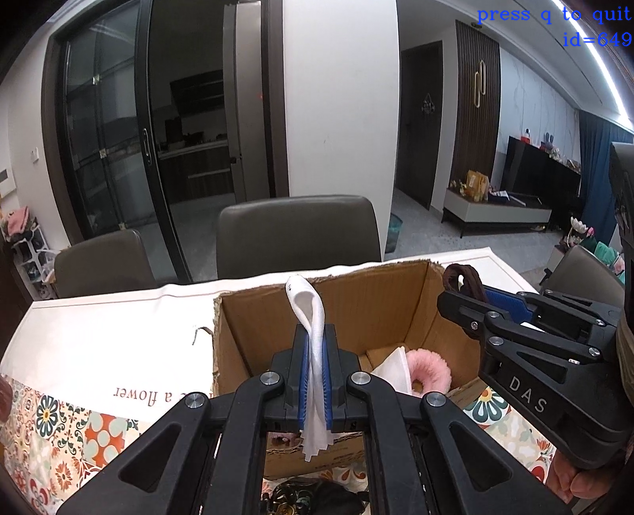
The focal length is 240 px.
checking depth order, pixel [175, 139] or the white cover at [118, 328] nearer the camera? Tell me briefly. Closer: the white cover at [118, 328]
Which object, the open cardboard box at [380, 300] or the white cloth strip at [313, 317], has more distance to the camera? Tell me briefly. The more distant is the open cardboard box.
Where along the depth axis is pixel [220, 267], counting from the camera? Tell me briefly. About 20.4 in from the camera.
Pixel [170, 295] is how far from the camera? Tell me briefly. The camera is 16.9 in from pixel [170, 295].
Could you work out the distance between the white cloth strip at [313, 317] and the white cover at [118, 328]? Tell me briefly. I get 17.9 in.
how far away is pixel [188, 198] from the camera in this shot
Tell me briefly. That's 112.4 in.
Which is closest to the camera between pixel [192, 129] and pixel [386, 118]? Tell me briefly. Pixel [386, 118].
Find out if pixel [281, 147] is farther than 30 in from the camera Yes.
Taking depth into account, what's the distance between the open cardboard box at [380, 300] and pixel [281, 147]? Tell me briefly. Around 41.1 in.
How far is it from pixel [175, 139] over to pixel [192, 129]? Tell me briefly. Approximately 11.3 in.
